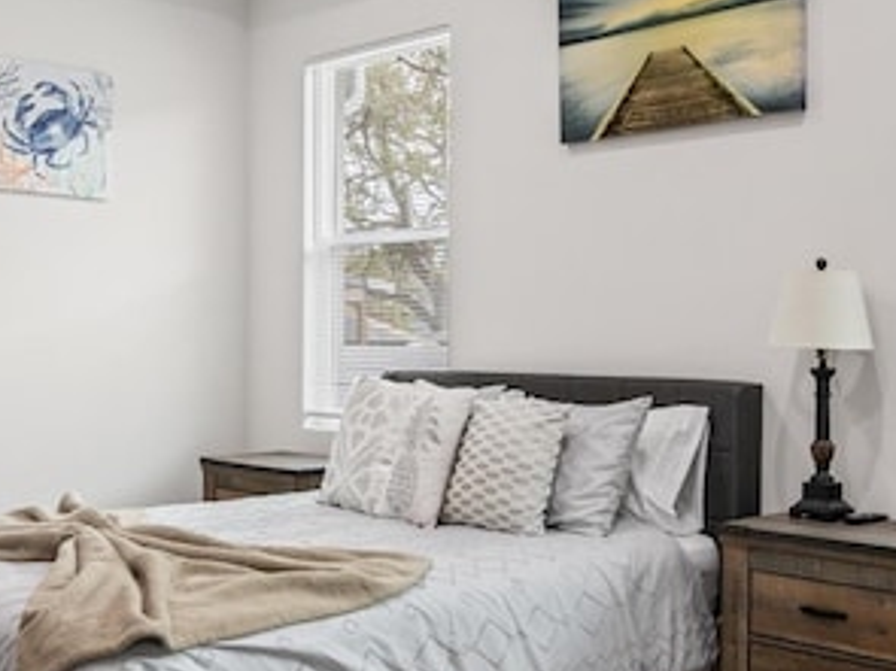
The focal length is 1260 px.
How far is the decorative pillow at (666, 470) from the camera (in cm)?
359.0
